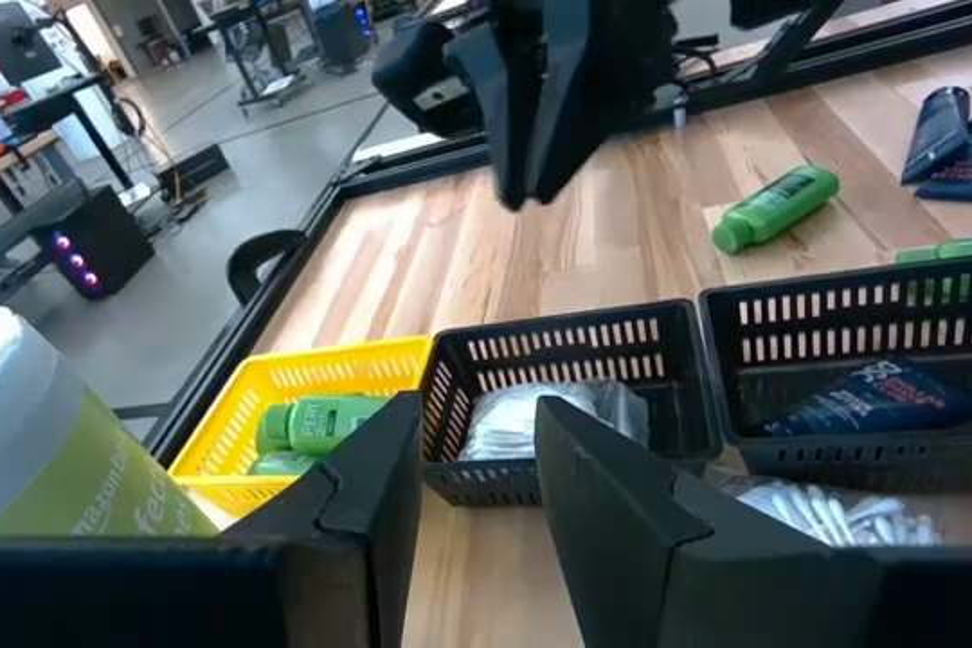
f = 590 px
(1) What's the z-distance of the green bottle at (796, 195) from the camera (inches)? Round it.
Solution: Roughly 16 in.
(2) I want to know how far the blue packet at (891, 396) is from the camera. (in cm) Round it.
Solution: Roughly 28 cm.
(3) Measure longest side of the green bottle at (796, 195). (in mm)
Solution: Roughly 100 mm.
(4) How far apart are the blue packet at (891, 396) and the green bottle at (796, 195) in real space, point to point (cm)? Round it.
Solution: Roughly 20 cm.
